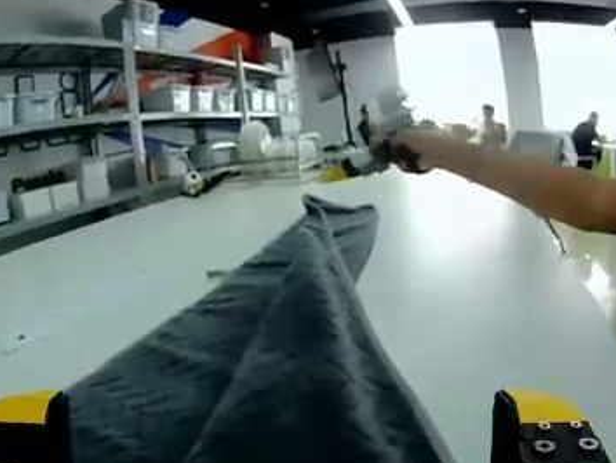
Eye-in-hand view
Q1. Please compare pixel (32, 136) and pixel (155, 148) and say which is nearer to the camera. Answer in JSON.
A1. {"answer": "pixel (32, 136)"}

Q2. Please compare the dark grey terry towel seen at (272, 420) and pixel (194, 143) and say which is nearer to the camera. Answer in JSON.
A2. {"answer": "dark grey terry towel seen at (272, 420)"}

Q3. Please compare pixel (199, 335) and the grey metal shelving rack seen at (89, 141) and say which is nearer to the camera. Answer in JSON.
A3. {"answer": "pixel (199, 335)"}

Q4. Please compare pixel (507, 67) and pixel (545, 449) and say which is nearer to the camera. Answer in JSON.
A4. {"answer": "pixel (545, 449)"}

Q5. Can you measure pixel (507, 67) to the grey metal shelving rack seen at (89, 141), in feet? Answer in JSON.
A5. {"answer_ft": 19.7}

